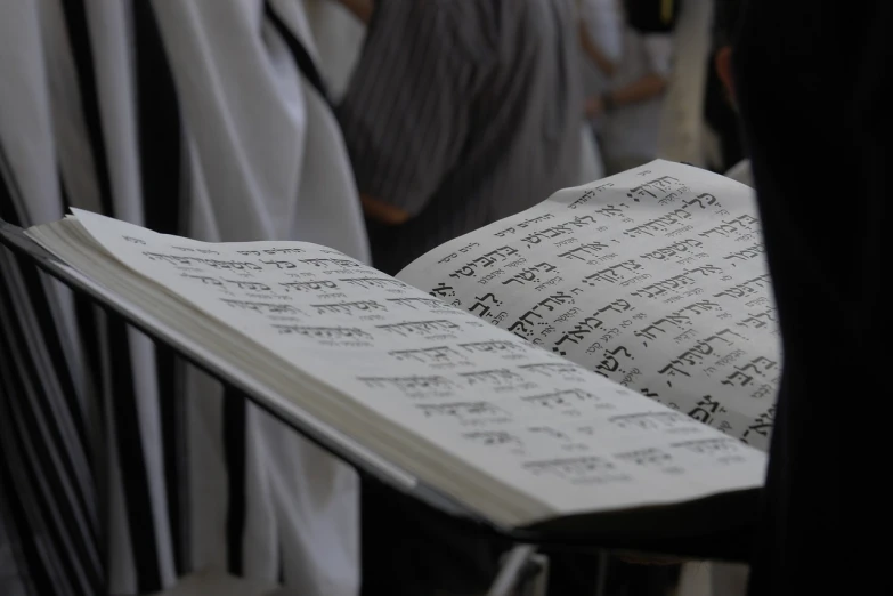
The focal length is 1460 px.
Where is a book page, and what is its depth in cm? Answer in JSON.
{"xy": [441, 371], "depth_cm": 75.1}
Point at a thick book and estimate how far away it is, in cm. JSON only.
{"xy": [505, 349], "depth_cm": 78.4}
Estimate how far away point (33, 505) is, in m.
1.13
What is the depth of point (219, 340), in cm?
74.2
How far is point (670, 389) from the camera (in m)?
0.81
